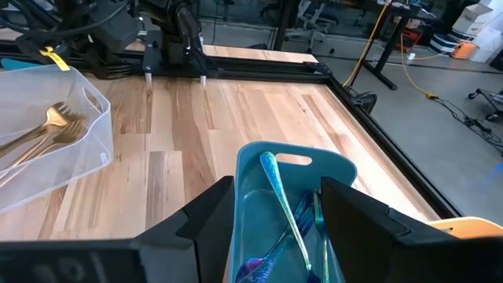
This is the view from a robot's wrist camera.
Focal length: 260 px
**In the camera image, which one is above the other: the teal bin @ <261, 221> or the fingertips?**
The fingertips

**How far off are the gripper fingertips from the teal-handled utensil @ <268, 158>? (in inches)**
7.6 inches

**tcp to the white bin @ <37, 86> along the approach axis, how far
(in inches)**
10.3 inches

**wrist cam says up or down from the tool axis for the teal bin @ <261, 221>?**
Down

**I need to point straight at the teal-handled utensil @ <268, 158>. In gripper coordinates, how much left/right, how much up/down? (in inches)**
Right by 0.1 inches, then down by 2.7 inches

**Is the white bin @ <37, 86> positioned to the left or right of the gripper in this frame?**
Left

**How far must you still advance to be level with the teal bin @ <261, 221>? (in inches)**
6.2 inches

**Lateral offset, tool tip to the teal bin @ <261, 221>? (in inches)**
Left by 0.2 inches

